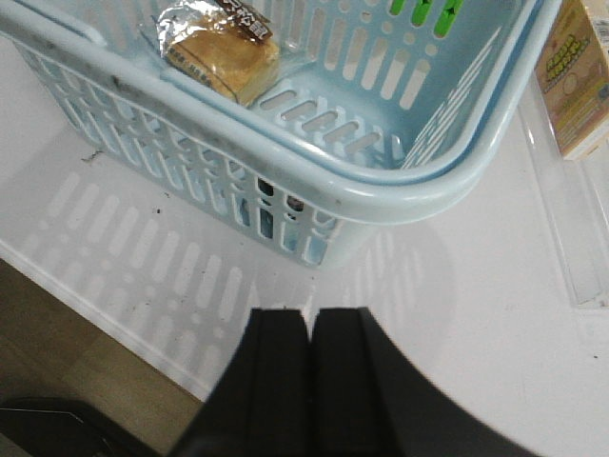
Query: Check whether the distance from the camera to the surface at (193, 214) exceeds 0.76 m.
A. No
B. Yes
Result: A
